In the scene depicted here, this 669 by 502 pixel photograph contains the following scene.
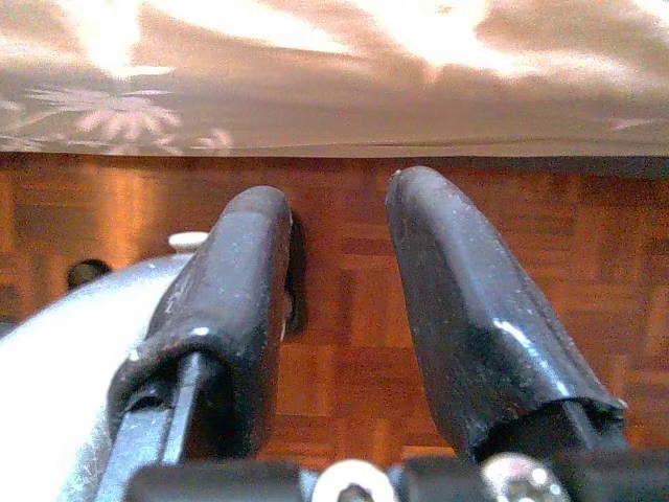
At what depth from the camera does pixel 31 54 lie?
0.28 meters

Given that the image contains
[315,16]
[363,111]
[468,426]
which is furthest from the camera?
[363,111]

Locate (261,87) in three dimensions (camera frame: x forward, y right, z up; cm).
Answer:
(30.7, -5.2, 12.0)

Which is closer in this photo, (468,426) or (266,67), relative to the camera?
(468,426)

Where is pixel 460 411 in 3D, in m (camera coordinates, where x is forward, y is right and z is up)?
(0.066, 0.021, -0.026)

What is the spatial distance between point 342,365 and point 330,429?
12.9 centimetres

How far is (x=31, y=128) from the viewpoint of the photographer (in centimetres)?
35.6

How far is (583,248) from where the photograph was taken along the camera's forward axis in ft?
2.44

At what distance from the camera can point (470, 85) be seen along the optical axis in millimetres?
301

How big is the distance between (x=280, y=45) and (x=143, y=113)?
5.42 inches

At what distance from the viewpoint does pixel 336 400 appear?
757 mm

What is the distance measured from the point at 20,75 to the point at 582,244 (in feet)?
2.68

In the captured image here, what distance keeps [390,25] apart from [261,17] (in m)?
0.08

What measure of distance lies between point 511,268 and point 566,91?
0.31m

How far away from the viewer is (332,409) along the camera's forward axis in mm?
760

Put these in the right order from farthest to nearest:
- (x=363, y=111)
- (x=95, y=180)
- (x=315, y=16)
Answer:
(x=95, y=180)
(x=363, y=111)
(x=315, y=16)

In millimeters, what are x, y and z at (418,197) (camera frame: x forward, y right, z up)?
(78, 17, 10)

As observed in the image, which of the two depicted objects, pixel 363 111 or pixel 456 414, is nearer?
pixel 456 414

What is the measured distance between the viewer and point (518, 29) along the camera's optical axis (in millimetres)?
273

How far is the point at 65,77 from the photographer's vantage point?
293 millimetres

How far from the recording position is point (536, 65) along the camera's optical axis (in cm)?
28.8

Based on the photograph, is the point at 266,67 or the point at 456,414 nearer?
the point at 456,414

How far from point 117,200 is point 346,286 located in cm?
40.1
